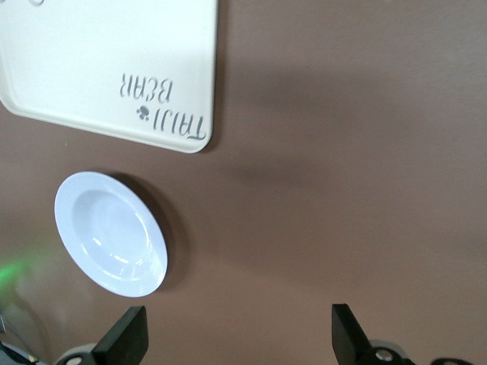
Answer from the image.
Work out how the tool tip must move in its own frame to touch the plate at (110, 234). 235 mm left, 45 mm down, 353 mm forward
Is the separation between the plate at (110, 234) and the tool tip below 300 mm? no
